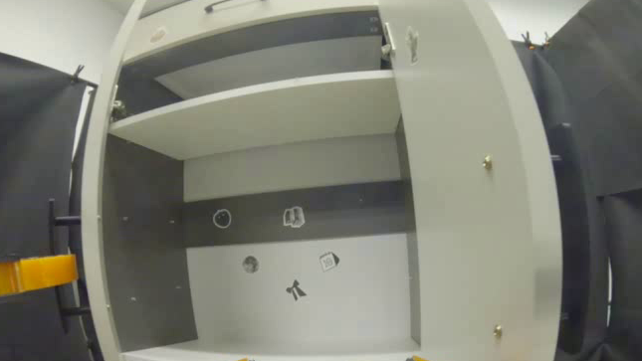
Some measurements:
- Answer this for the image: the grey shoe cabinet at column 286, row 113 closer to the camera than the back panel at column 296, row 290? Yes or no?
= yes
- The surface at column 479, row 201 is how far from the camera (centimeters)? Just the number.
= 16
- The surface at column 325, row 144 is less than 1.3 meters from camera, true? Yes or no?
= yes
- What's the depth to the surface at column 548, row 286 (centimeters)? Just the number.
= 10
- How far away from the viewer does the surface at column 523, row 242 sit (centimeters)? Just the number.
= 11
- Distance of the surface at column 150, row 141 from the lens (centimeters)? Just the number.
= 54
